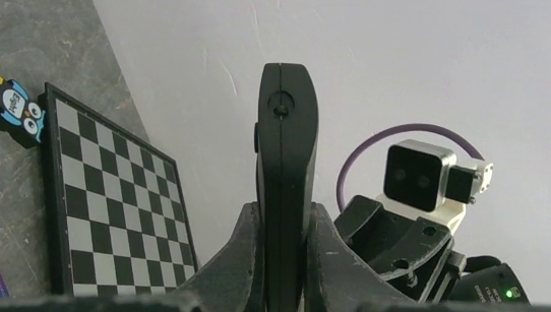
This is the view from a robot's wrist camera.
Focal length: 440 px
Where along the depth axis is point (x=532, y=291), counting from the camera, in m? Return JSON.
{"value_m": 0.767}

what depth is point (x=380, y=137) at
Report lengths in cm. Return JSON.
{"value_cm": 75.3}

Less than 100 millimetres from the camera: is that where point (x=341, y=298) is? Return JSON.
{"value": true}

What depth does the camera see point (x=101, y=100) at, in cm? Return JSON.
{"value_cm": 65.6}

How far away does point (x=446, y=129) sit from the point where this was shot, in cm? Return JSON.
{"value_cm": 74.0}

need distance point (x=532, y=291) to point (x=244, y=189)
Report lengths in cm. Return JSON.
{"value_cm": 55.1}

